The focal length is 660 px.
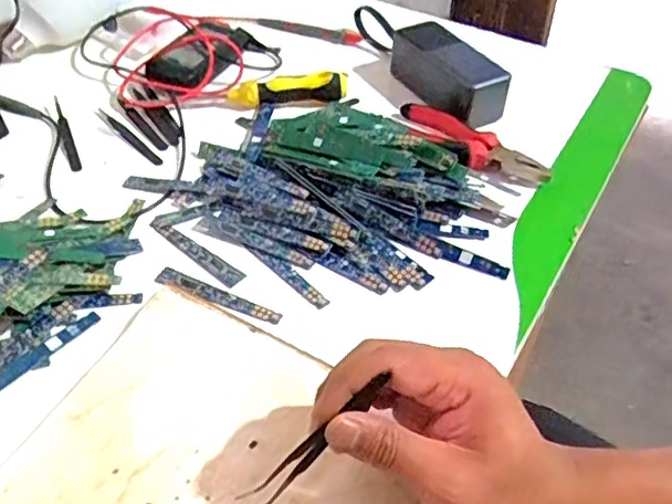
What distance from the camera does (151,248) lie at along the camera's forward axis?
1.654 ft

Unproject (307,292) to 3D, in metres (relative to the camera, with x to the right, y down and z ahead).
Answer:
(-0.021, 0.029, 0.478)

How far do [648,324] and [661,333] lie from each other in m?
0.029

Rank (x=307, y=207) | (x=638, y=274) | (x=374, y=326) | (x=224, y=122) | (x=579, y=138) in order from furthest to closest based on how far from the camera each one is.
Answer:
(x=638, y=274), (x=579, y=138), (x=224, y=122), (x=307, y=207), (x=374, y=326)

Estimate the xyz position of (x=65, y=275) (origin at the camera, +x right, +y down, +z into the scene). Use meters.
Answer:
(-0.190, 0.017, 0.461)

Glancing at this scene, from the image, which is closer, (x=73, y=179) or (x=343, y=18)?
(x=73, y=179)

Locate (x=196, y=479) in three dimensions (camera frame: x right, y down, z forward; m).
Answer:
(-0.078, 0.127, 0.368)

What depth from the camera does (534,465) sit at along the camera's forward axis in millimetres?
314

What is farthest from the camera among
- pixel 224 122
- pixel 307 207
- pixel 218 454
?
pixel 224 122

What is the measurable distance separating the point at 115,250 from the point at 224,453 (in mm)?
195

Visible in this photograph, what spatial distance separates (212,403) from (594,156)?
0.575 m

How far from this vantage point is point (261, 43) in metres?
0.724

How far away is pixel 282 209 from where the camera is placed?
1.704ft

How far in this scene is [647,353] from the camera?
1.261 metres

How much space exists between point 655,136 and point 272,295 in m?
1.472

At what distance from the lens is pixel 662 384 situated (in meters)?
1.216

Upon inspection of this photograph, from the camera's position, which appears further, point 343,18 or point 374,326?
point 343,18

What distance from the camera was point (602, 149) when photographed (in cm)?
76.8

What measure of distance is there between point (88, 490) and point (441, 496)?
0.194 metres

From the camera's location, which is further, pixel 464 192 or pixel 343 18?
pixel 343 18

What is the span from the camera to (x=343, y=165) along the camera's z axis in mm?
541

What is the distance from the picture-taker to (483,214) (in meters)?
0.536

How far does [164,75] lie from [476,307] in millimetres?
391
